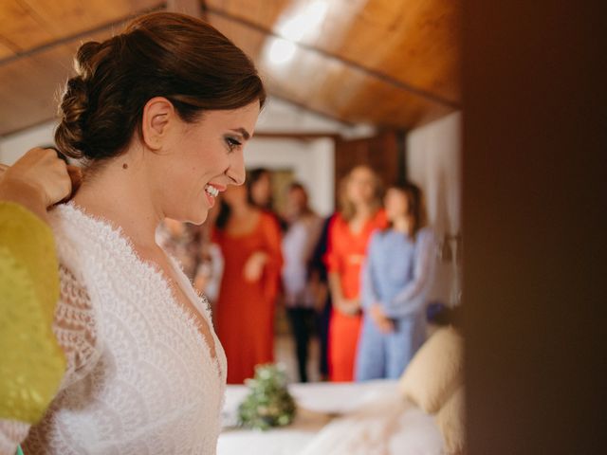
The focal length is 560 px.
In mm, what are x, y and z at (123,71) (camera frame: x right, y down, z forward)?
(-238, -207, 746)

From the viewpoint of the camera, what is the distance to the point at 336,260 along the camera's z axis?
138 inches

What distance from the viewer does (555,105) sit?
0.50 metres

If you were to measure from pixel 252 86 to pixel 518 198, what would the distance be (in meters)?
0.45

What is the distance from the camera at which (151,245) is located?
840 millimetres

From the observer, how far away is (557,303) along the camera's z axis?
514 millimetres

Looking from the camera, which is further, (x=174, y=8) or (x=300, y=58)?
(x=300, y=58)

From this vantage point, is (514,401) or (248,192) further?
(248,192)

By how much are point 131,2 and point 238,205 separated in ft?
5.09

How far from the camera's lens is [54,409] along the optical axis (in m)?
0.67

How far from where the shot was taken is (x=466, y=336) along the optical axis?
0.52 metres

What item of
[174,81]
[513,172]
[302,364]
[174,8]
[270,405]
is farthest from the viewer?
[302,364]

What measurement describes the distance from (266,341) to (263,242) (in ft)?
1.93

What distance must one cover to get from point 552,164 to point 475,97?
9 centimetres

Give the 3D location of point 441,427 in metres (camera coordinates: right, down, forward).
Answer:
(0.34, 0.49, 1.37)

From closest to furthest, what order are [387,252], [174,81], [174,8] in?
1. [174,81]
2. [174,8]
3. [387,252]

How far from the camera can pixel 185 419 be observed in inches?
28.5

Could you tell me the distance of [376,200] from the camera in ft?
11.1

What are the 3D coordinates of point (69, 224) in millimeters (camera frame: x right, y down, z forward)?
(-290, -4, 698)

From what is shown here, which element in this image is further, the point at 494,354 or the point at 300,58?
the point at 300,58

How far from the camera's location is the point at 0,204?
0.48 metres

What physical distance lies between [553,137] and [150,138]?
0.50m

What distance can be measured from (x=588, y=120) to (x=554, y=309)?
0.17 metres
